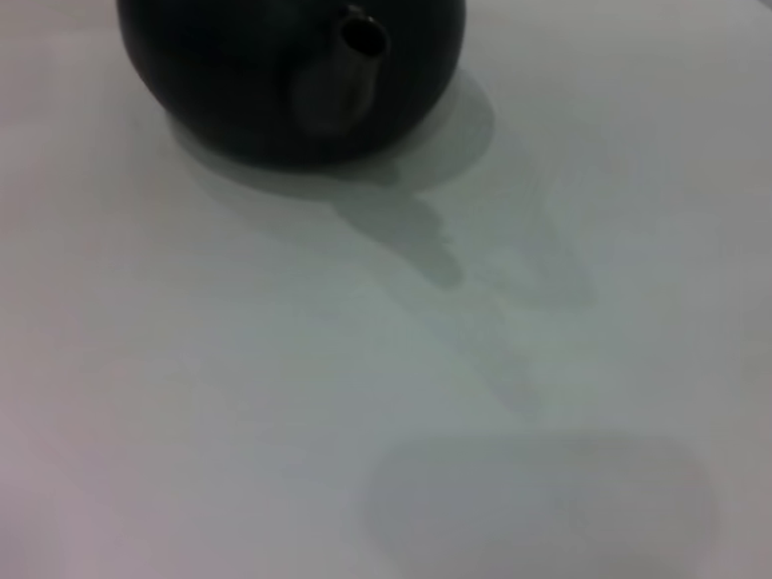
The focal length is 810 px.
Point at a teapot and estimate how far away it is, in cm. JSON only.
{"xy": [289, 67], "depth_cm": 26.4}
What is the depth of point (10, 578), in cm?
20.0
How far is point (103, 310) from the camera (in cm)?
26.2
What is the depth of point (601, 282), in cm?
29.4
